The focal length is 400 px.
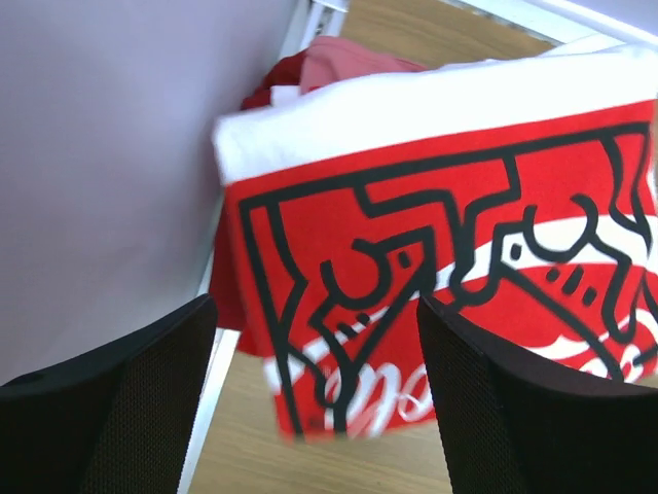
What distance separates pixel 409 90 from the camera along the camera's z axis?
22.0 centimetres

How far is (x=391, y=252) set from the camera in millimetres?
233

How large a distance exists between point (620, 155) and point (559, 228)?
5.5 cm

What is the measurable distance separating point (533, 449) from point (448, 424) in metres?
0.05

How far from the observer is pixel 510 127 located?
230 mm

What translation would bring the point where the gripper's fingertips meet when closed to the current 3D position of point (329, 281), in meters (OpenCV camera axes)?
(0.005, -0.002, 0.084)

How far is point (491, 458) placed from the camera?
0.08 meters

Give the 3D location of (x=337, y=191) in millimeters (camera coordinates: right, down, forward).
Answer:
(3, -34, 229)

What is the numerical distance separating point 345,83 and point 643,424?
0.21m

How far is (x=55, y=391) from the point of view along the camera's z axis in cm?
6.3

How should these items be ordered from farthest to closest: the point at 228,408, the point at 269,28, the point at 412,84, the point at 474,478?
the point at 228,408 > the point at 269,28 > the point at 412,84 > the point at 474,478

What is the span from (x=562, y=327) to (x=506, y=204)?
8.4 centimetres

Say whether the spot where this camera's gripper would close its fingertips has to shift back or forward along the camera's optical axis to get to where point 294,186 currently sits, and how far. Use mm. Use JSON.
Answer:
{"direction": "forward", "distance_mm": 79}

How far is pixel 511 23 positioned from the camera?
346 millimetres

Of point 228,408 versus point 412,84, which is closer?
point 412,84

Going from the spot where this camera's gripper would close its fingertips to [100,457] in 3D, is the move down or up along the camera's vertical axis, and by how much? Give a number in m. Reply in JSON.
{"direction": "down", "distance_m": 0.019}

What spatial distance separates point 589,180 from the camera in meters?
0.24

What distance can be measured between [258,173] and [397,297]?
0.11 meters

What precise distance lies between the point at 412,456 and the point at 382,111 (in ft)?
0.99

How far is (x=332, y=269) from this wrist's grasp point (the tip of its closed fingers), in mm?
85

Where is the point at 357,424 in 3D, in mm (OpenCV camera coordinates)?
(16, 104, 243)

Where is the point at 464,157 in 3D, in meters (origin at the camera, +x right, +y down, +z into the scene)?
(0.076, -0.054, 0.231)

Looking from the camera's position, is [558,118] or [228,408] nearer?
[558,118]

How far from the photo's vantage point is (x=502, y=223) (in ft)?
0.77

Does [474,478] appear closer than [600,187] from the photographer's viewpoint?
Yes

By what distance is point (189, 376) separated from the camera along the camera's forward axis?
11.8 centimetres

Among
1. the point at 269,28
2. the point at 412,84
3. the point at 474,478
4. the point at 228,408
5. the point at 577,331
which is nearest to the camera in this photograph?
the point at 474,478
